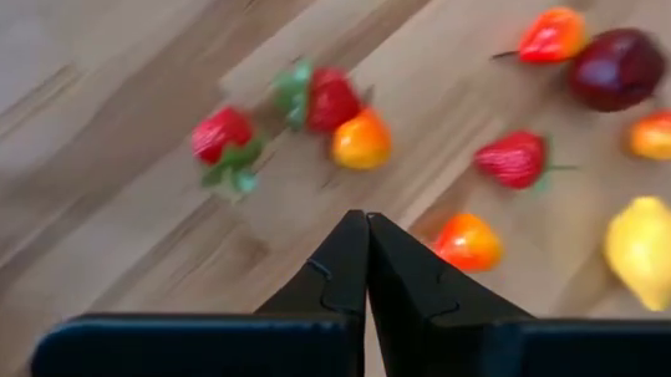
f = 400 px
Input: Seen from the camera, does reaching the red strawberry at (513, 158) from its left put the hand between the small orange fruit at (665, 133) and the red strawberry at (513, 158)?
Output: no
Input: An instruction says 'move ___ from the red strawberry at (513, 158) to reach the small orange fruit at (665, 133)' in the camera's view. Which word would make it wrong, left or right?
Output: left
